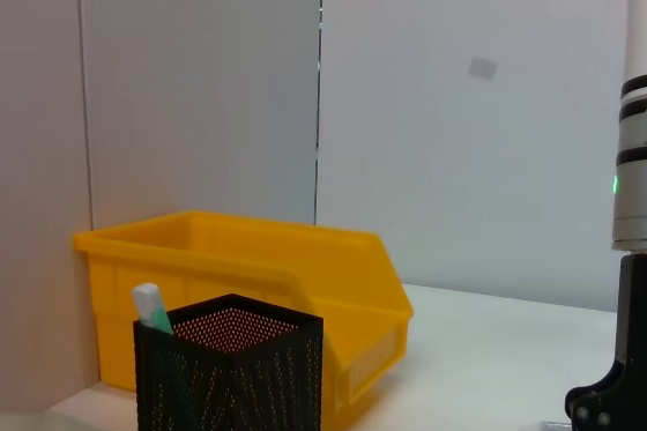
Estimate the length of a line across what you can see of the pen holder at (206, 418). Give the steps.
Real size: about 9.7 cm
Opposite edges: (138, 418), (320, 418)
Size in pixels = 320 - 138 = 182 px
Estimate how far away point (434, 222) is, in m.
0.869
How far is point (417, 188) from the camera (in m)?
0.864
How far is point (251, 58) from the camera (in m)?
0.710
